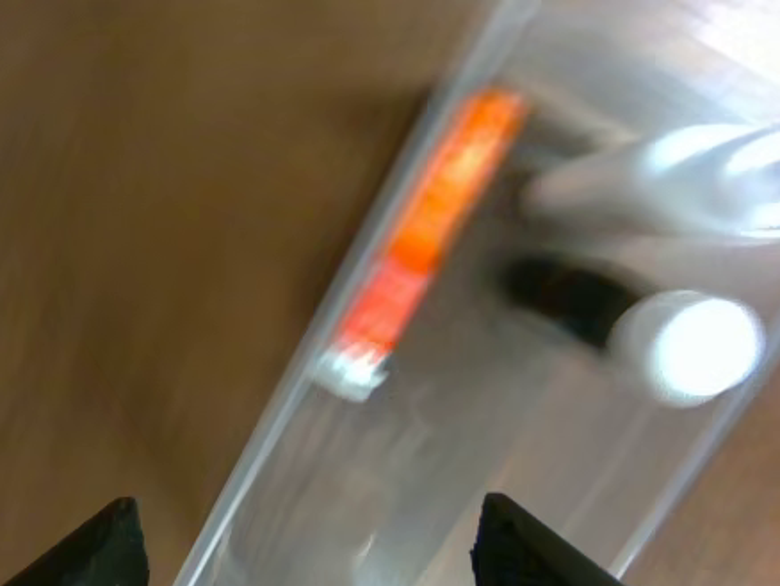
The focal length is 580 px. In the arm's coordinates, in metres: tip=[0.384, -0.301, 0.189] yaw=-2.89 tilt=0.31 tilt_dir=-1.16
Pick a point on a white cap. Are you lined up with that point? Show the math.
White cap: pixel (688, 341)
Going straight down, the gripper lands at: (334, 340)
Gap right in the image ~ 0.109 m
Gap up in the image ~ 0.017 m
Image right, in the arm's axes = (cos(yaw), sin(yaw)) = (cos(-2.89), sin(-2.89)) = (-0.969, -0.249)
Image up, in the arm's axes = (-sin(yaw), cos(yaw)) = (0.249, -0.969)
Move = gap right * image right + gap up * image up = 0.109 * (-0.969, -0.249) + 0.017 * (0.249, -0.969) = (-0.101, -0.044) m
Goal = tip + move = (0.384, -0.301) + (-0.101, -0.044) = (0.283, -0.345) m
Distance to move = sqrt((-0.101)**2 + (-0.044)**2) = 0.110 m
Lined up (within 0.02 m)? 0.110 >= 0.02, so no
